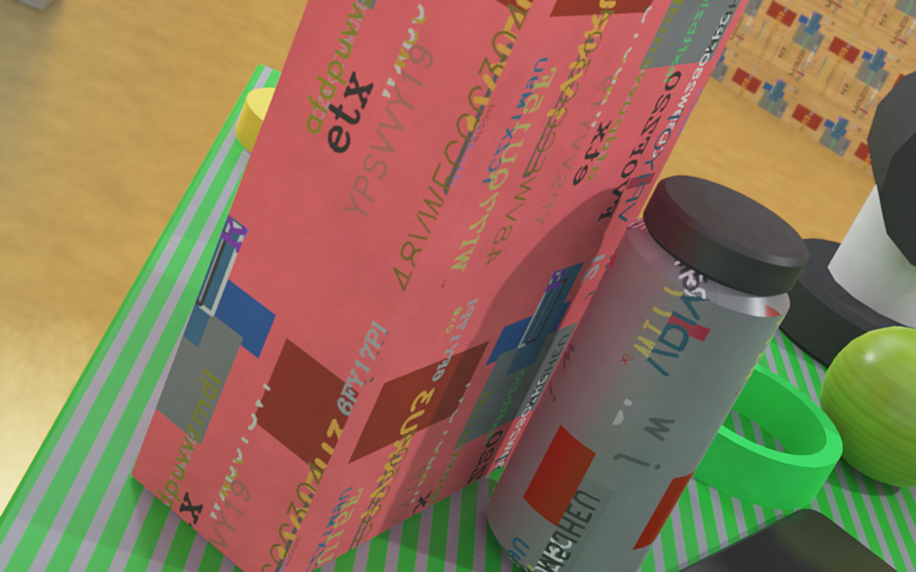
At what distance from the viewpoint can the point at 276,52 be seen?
2833 mm

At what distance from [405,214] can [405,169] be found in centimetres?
1.3

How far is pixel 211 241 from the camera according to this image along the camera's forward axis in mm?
652

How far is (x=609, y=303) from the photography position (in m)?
0.492

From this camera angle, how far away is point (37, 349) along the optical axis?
167.5 centimetres

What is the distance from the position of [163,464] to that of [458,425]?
0.103m

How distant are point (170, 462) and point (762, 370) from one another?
333mm

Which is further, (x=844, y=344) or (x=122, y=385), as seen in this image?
(x=844, y=344)

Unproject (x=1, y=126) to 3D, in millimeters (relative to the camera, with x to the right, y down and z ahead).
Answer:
(-652, -229, 2115)

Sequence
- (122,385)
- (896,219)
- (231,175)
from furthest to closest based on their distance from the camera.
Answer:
(896,219)
(231,175)
(122,385)

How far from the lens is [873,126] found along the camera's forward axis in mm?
852

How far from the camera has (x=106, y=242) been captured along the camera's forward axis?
1.946 meters

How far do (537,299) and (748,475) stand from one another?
0.582 feet

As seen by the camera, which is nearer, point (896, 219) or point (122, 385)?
point (122, 385)

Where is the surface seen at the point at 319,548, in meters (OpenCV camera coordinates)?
(-0.045, 0.085, 0.476)

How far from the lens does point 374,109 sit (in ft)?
1.347

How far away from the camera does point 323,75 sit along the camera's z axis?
1.371ft

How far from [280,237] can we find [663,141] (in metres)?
0.154

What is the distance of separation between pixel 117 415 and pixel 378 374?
125 mm

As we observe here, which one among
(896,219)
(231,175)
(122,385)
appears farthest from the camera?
(896,219)

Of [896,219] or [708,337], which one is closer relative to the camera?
[708,337]

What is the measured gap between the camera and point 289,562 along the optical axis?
462 mm

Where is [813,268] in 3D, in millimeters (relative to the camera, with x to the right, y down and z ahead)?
(200, -10, 832)
